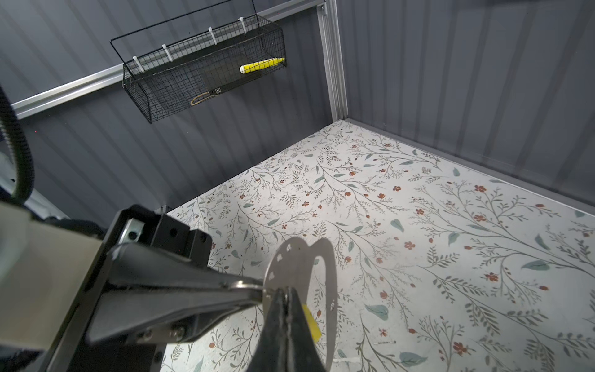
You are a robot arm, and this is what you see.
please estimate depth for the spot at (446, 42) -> roughly 435 mm
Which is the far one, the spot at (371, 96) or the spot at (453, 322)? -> the spot at (371, 96)
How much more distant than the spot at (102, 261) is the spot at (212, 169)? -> roughly 617 mm
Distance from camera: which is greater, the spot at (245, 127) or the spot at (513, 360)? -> the spot at (245, 127)
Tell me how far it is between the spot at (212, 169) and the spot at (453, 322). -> roughly 710 mm
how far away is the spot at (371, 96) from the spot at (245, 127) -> roughly 437 mm
